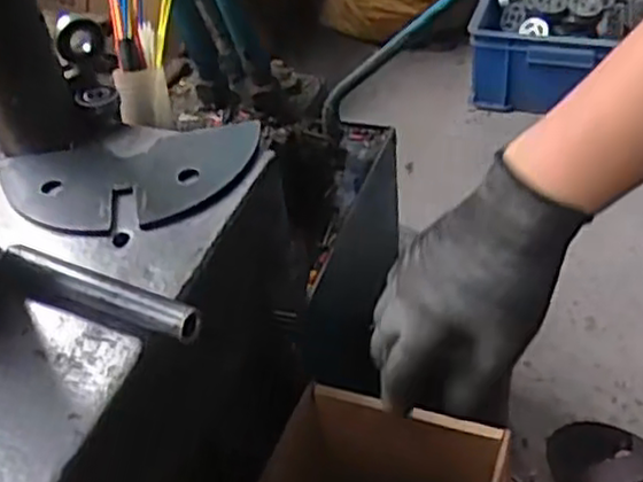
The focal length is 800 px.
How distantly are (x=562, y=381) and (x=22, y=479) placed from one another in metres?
0.710

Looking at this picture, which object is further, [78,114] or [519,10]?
[519,10]

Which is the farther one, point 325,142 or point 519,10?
point 519,10

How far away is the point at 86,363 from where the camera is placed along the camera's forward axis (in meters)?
0.467

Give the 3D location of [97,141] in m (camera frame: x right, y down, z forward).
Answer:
(-0.173, -0.077, 0.619)

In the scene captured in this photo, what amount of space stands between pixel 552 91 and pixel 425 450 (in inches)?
32.15

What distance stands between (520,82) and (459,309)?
0.971 meters

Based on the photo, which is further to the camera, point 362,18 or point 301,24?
point 301,24

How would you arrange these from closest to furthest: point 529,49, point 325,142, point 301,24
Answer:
1. point 325,142
2. point 529,49
3. point 301,24

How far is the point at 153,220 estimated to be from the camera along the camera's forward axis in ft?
1.783

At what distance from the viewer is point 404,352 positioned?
1.536 feet

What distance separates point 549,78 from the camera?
4.322ft

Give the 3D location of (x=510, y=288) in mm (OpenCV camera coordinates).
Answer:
(105, 26, 445)

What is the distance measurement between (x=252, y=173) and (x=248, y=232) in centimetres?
8.3

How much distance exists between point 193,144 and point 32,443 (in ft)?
0.828

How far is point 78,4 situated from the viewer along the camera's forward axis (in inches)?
43.99

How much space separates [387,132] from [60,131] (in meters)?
0.399

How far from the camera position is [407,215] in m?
1.223

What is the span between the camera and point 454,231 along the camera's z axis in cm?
46.9

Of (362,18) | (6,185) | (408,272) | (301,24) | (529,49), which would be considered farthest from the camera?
(301,24)

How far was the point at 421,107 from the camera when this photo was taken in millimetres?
1424

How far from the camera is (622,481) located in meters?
0.820

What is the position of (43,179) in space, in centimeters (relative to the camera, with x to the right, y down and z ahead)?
(-20.3, -4.5, 58.4)
